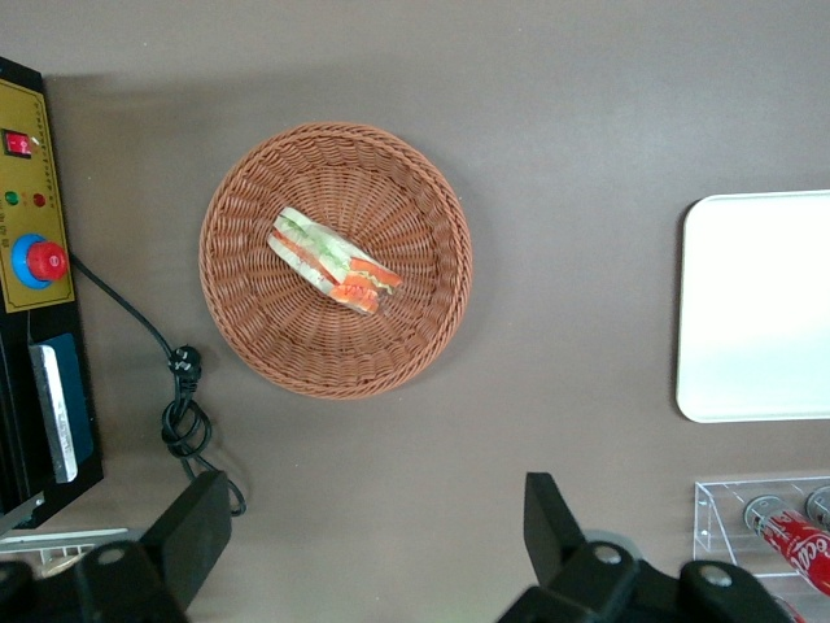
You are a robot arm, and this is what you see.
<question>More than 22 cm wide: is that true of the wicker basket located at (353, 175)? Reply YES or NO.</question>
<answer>YES</answer>
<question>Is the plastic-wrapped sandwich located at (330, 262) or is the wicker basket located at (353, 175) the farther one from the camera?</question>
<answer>wicker basket</answer>
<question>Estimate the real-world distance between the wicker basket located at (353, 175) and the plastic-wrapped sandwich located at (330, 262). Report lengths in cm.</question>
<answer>13.7</answer>
